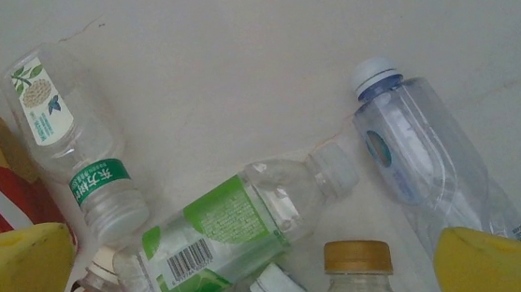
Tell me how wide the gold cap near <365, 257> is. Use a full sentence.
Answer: The gold cap near <365, 257> has a width of 1.8 centimetres.
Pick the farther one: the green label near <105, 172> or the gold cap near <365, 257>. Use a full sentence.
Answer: Of the green label near <105, 172> and the gold cap near <365, 257>, the one sitting further away is the green label.
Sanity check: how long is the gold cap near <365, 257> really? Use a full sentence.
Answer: Lengthwise, the gold cap near <365, 257> comes in at around 3.8 centimetres.
